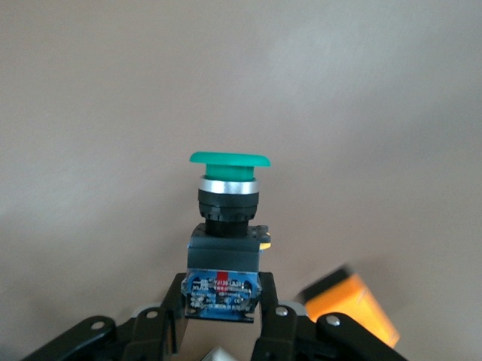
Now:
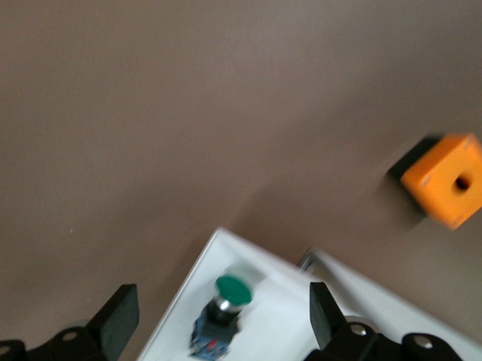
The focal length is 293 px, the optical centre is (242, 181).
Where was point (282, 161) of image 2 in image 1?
hidden
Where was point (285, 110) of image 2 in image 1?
hidden
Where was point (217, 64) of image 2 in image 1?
[146, 177]
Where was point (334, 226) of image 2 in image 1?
[238, 336]
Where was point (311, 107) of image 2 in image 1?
hidden
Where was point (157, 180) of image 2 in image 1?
[81, 264]
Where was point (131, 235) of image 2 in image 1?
[52, 305]
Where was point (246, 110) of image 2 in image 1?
[168, 220]
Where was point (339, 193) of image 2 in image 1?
hidden
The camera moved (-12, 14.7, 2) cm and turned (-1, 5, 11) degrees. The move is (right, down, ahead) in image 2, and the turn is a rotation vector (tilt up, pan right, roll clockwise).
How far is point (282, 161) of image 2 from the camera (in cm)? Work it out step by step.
Match in image 1: hidden, so can't triangulate
Estimated depth: about 35.7 cm
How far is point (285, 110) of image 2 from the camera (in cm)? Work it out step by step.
Match in image 1: hidden, so can't triangulate
Estimated depth: about 34.5 cm
